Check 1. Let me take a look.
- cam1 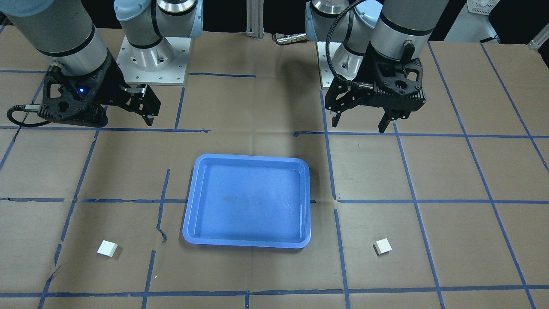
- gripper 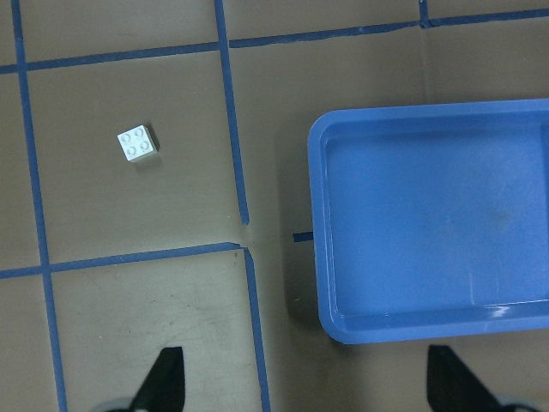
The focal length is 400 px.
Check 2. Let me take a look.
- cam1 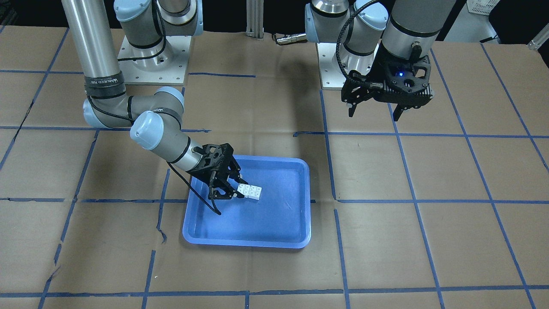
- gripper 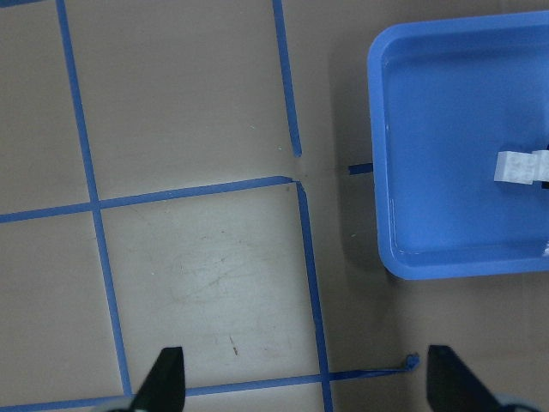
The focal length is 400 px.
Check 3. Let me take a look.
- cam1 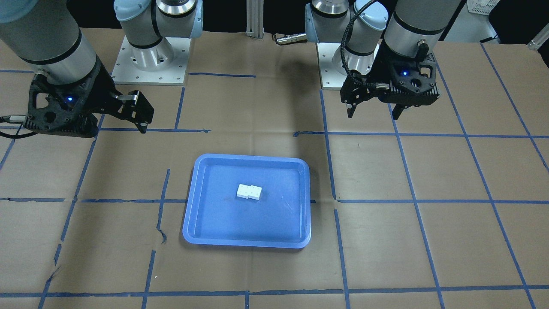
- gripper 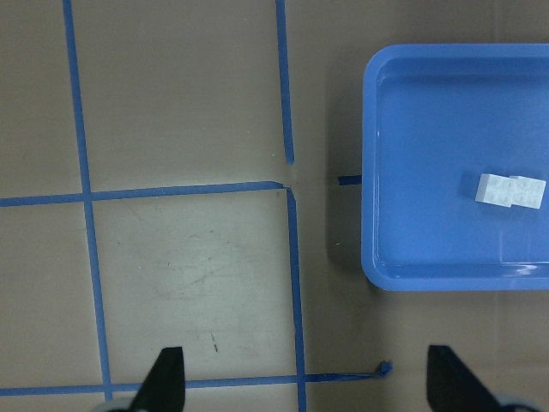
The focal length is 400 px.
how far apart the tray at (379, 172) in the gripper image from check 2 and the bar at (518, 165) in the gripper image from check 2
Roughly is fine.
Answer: 6 in
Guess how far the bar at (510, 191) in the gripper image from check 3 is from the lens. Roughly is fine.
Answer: 17 in
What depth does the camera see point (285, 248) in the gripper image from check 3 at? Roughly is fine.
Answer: 19 in
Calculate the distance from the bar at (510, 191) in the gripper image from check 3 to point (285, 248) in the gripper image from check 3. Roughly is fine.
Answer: 10 in
